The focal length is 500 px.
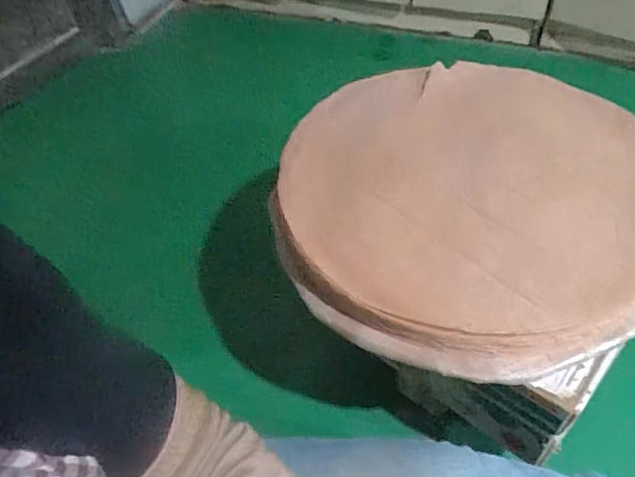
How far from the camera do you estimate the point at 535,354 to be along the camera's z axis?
54.3cm

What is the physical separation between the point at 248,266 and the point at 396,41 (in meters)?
0.94

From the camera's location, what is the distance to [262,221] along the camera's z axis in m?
0.85

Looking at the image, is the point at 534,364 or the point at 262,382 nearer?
the point at 534,364

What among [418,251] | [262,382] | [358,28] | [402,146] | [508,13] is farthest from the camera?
[358,28]

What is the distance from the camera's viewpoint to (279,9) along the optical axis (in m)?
1.44

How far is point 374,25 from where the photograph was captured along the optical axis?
4.737ft

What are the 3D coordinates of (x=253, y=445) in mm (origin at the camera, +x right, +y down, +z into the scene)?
(-44, 146, 355)

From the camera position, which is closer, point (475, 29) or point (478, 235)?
point (478, 235)

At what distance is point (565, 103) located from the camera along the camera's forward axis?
2.474 ft

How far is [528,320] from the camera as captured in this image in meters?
0.53

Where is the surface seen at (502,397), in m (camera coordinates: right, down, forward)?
(0.233, 0.200, 0.601)

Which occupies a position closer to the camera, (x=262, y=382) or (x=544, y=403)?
(x=544, y=403)

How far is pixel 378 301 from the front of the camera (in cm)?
56.7

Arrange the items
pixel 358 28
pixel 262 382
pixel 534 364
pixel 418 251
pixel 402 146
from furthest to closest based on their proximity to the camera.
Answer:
pixel 358 28 → pixel 262 382 → pixel 402 146 → pixel 418 251 → pixel 534 364

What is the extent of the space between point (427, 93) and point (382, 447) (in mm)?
549

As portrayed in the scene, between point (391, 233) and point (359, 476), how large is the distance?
0.983 ft

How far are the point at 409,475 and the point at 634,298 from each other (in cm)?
33.3

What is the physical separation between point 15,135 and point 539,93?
0.90 m

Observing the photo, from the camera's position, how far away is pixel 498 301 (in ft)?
1.84

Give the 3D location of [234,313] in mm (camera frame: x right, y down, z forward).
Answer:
(-146, 136, 927)

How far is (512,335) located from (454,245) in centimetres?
14.1

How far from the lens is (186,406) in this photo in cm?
33.1
